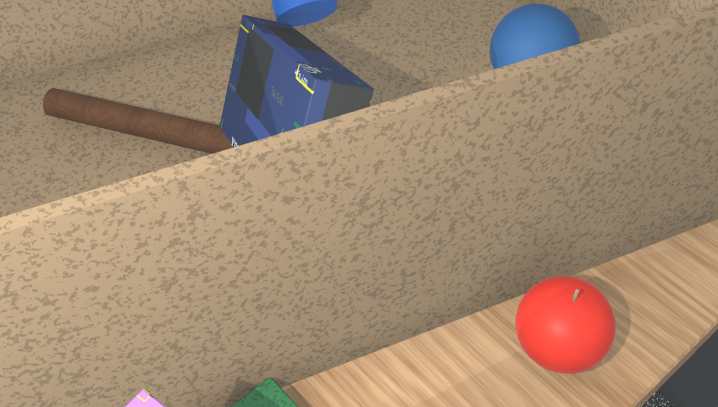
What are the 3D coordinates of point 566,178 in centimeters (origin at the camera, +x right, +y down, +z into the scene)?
(12.6, -1.5, 46.5)

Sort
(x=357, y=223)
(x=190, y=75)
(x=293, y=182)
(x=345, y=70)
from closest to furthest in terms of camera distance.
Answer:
1. (x=293, y=182)
2. (x=357, y=223)
3. (x=345, y=70)
4. (x=190, y=75)

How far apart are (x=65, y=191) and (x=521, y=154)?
0.38m

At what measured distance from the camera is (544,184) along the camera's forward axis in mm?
459

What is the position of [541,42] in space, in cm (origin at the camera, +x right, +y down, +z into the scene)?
(12.4, -10.9, 51.9)

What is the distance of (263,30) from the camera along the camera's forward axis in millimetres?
561

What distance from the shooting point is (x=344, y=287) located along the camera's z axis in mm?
453

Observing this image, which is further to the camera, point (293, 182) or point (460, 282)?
point (460, 282)

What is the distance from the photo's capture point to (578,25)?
71.9 centimetres

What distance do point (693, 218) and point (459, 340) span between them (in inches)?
8.17

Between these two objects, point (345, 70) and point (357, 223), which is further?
point (345, 70)

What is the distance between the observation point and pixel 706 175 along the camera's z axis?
0.54m

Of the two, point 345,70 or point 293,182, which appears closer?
point 293,182

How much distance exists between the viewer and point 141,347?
1.358 feet

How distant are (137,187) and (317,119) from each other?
0.502 feet

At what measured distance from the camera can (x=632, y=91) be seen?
42.7 cm

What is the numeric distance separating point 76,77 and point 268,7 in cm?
19.7

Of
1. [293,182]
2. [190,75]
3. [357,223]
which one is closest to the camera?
[293,182]

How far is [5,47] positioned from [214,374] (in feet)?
1.31

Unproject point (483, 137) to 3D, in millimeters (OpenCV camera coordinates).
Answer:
(66, -34, 403)

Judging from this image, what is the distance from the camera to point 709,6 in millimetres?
412

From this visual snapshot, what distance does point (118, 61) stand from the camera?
28.56 inches

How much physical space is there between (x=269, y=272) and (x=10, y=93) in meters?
0.42
